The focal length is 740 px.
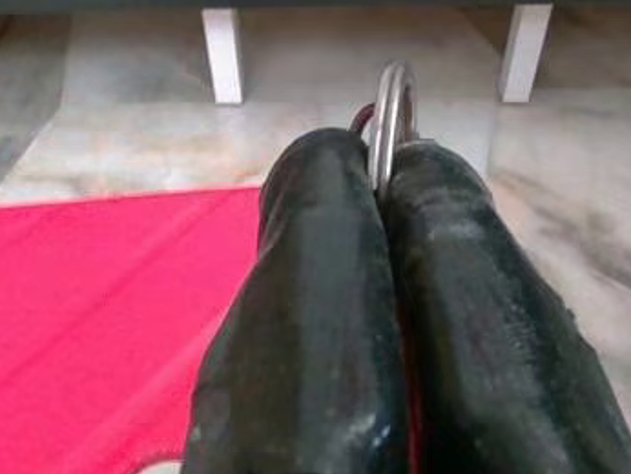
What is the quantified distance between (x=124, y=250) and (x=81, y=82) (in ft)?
2.73

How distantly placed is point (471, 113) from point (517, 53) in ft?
0.34

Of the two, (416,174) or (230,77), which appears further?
(230,77)

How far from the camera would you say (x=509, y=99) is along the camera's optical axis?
995mm

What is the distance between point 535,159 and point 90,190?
561 mm

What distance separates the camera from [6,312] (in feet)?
0.91

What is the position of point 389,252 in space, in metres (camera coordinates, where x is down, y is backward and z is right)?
(0.001, -0.072, 0.007)

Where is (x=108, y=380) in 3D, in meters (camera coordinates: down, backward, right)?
(0.048, -0.260, -0.070)

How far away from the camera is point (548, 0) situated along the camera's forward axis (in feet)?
2.59

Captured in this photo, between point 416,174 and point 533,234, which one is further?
point 533,234

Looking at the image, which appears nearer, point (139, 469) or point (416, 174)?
point (416, 174)

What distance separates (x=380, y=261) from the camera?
6.3 centimetres

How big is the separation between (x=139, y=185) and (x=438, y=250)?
88.5 centimetres

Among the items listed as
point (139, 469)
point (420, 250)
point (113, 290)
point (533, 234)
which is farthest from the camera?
point (533, 234)

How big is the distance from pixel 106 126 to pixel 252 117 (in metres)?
0.20

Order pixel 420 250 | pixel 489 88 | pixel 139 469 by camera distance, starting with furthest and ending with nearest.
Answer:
pixel 489 88, pixel 139 469, pixel 420 250

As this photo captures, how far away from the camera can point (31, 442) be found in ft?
0.81

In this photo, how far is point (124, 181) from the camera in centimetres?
92.3

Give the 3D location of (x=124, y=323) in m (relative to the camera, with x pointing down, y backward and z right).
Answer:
(0.031, -0.274, -0.069)

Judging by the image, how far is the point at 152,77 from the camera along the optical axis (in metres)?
1.06

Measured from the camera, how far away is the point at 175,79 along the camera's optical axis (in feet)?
3.45

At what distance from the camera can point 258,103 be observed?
1012mm

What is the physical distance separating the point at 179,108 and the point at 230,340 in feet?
3.23
